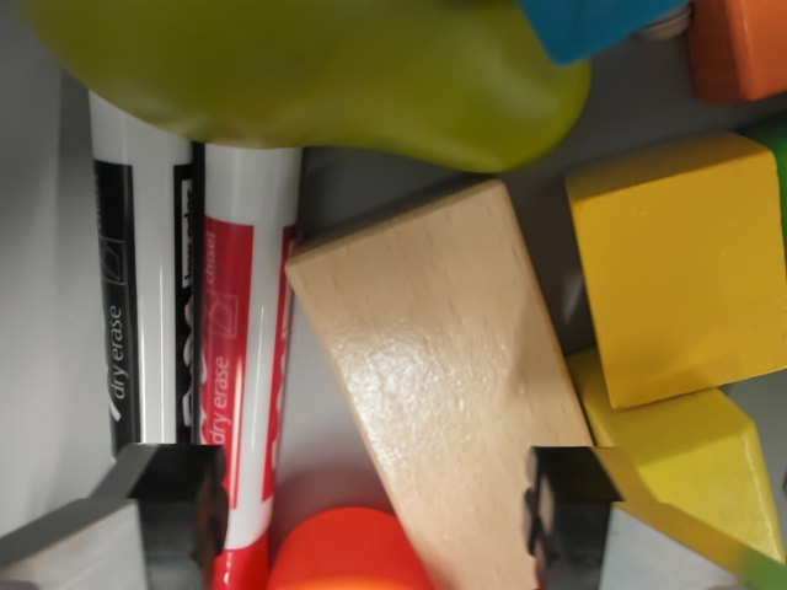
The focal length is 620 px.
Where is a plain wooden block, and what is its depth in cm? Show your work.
Pixel: (443, 381)
Edges: (363, 439), (562, 356)
Size in pixels = √((562 − 363)² + (439 − 356)²) = 216 px
True size ≈ 4.4 cm
Distance from the camera = focal length × true size ÷ size in pixels = 620 × 4.4 ÷ 216 = 12.6 cm
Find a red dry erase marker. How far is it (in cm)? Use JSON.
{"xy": [246, 357], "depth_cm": 13.0}
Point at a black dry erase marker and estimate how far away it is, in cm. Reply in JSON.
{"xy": [145, 307], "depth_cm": 12.6}
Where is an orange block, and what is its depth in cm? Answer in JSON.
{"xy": [738, 47], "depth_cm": 10.8}
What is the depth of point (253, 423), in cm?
13.4
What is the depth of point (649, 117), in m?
0.131
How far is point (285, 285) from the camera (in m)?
0.131
